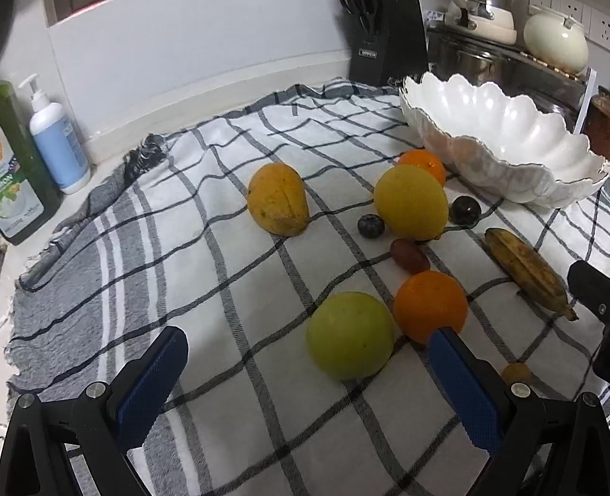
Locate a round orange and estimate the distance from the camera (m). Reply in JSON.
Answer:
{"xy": [430, 305], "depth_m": 0.150}

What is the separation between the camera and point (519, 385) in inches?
2.39

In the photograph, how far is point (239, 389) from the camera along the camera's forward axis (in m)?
0.155

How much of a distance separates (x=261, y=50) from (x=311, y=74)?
0.111 metres

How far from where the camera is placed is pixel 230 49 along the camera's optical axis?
0.391 meters

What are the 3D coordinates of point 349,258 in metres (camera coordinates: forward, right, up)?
(0.215, 0.033, -0.008)

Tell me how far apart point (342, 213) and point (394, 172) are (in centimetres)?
6.1

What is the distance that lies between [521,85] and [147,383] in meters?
0.784

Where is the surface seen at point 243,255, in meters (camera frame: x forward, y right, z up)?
(0.224, -0.048, -0.006)

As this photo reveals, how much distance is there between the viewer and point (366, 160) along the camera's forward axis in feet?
1.007

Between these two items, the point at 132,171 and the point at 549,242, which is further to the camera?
the point at 132,171

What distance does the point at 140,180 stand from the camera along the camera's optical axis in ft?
0.970

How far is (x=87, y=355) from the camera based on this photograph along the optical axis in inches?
6.47

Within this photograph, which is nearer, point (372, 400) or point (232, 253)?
point (372, 400)

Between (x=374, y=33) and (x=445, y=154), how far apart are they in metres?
0.330

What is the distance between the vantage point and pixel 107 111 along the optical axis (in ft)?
1.115

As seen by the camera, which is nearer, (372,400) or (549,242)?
(372,400)

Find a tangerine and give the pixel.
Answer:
[423,163]

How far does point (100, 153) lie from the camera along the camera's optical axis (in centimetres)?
35.7
